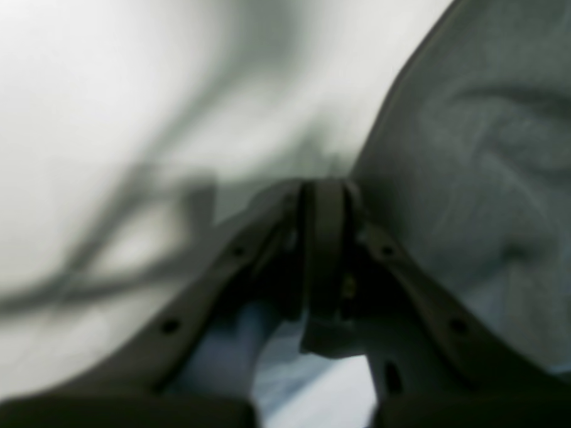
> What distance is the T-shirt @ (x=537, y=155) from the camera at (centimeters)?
13.3 cm.
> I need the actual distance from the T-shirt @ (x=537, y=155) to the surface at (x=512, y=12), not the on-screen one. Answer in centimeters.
5.8 cm.
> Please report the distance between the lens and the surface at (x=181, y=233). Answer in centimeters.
12.1 cm.
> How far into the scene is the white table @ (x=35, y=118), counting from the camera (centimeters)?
9.2 cm.
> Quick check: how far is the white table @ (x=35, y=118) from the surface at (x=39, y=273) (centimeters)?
5.2 cm.
